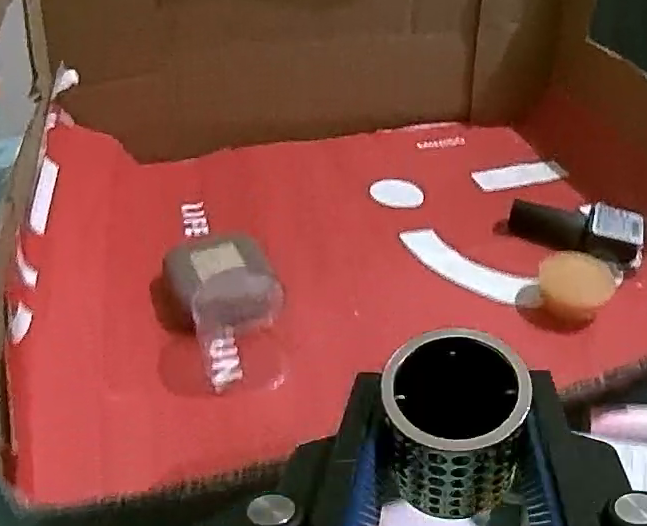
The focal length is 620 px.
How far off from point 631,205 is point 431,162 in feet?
0.434

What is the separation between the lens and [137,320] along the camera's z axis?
0.895ft

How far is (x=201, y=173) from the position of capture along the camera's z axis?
0.381 meters

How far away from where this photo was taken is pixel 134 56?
0.348 metres

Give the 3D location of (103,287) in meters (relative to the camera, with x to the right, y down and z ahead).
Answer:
(-0.104, 0.012, 0.277)

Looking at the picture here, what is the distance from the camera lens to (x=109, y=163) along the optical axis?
0.356m

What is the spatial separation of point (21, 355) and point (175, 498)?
8.9 centimetres

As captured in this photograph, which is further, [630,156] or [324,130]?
[324,130]

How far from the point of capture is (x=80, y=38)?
1.086ft

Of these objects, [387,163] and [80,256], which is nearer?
[80,256]

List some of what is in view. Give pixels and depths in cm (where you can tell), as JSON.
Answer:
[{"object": "black bottle", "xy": [576, 223], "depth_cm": 30.9}, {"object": "orange puff", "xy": [576, 286], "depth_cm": 26.8}, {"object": "metal studded cylinder", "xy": [456, 426]}, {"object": "brown case", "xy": [221, 281], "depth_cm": 27.0}, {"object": "red-lined cardboard box", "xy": [276, 66], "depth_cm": 37.8}]

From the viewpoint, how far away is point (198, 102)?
377 mm

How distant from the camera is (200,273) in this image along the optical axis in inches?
10.78

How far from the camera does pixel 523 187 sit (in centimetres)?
37.5

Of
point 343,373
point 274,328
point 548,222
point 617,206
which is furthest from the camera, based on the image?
point 617,206

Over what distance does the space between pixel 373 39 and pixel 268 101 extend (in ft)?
0.259

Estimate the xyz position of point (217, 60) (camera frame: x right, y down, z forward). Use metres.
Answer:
(-0.069, -0.123, 0.365)

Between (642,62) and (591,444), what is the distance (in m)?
1.202
